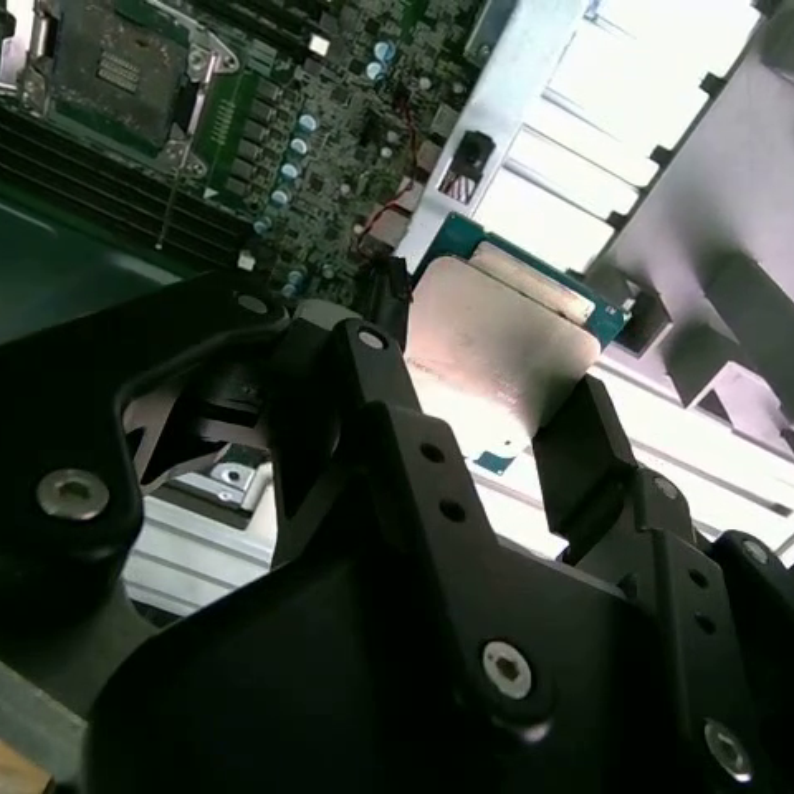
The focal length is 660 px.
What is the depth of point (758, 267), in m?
0.352
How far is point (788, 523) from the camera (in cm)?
47.5
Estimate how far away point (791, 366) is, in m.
0.279
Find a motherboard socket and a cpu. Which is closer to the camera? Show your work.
Motherboard socket: pixel (116, 75), depth ~ 31.4 cm
Cpu: pixel (497, 323), depth ~ 14.3 cm
Compare the depths: 14.3 < 31.4
Answer: cpu
